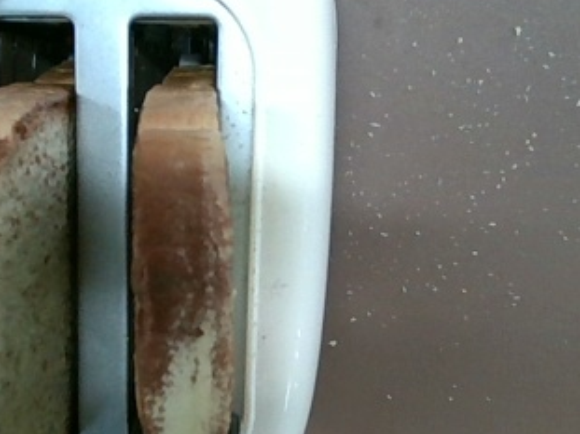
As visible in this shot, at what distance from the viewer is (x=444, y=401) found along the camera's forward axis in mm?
385

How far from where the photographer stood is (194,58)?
214 mm

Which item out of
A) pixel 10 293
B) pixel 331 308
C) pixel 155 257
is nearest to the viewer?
pixel 155 257

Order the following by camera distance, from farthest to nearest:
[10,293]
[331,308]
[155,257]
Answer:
[331,308], [10,293], [155,257]

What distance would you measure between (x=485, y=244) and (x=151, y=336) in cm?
26.7

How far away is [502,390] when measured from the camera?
15.06 inches

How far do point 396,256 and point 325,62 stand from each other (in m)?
0.18

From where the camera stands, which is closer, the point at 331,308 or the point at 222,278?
the point at 222,278

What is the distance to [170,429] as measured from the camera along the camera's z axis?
5.35 inches

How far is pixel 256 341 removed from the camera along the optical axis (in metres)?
0.21

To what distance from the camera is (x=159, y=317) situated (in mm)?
129

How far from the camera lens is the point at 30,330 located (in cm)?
18.1

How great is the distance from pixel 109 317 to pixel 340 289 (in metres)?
0.18

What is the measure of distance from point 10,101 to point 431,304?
0.26m

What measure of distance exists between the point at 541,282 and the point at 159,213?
0.28m

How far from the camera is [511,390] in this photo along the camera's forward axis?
0.38m

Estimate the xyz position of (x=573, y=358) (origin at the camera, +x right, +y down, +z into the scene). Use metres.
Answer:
(0.141, 0.071, 0.378)

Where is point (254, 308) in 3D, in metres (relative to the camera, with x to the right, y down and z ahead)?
(-0.010, 0.026, 0.207)

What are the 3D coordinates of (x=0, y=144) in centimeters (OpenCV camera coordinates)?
(-6.5, -1.6, 15.6)

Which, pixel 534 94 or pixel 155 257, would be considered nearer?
pixel 155 257

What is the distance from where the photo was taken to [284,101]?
0.648ft

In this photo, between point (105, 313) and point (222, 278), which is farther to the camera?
point (105, 313)

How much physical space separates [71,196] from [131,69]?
42 millimetres
